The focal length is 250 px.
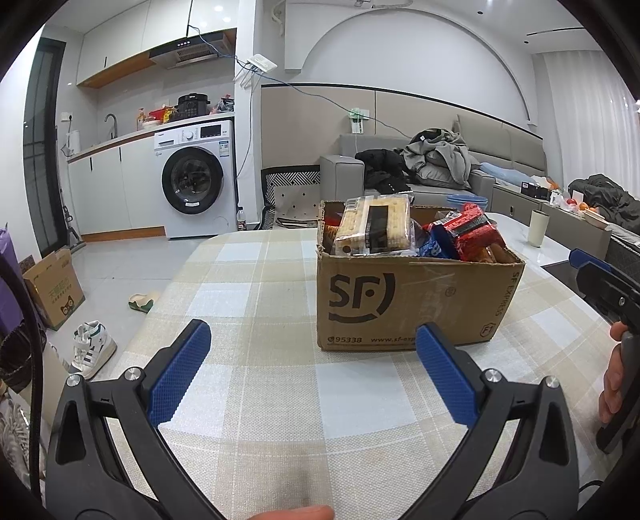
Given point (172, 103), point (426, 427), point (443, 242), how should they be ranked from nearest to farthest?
point (426, 427)
point (443, 242)
point (172, 103)

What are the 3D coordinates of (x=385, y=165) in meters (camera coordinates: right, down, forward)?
(0.584, -0.697, 1.854)

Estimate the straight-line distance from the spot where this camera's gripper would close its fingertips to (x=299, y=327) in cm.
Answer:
19.4

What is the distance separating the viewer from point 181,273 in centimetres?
44.0

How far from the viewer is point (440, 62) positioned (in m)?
2.23

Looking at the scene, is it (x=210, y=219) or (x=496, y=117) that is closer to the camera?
(x=210, y=219)

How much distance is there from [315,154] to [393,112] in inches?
43.37

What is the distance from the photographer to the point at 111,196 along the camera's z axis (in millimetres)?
1962

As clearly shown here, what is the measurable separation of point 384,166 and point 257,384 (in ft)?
6.35

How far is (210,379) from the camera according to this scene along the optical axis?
224 mm

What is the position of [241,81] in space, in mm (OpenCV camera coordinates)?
(-597, -1407, 1604)

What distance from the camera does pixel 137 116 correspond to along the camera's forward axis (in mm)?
2147

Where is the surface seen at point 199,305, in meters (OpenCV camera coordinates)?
(-0.178, 0.084, 0.346)

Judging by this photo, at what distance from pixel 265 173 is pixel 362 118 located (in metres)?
1.27

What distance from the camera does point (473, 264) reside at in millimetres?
204

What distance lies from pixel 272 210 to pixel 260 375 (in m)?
2.50

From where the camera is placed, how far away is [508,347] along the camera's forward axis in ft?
0.73

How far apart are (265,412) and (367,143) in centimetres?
268.2

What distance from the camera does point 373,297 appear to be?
0.768 ft

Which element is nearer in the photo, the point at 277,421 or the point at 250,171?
the point at 277,421

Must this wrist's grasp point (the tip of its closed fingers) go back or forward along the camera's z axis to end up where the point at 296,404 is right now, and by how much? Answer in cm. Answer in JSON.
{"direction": "forward", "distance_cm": 7.2}

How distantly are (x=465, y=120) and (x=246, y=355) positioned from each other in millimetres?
3653

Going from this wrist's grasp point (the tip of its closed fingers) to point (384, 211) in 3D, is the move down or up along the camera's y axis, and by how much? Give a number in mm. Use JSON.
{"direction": "up", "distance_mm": 77}

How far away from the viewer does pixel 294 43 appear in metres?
2.04

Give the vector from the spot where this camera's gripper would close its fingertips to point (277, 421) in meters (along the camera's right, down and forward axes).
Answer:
(-0.033, 0.121, 0.053)

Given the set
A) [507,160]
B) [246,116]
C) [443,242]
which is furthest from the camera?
[507,160]
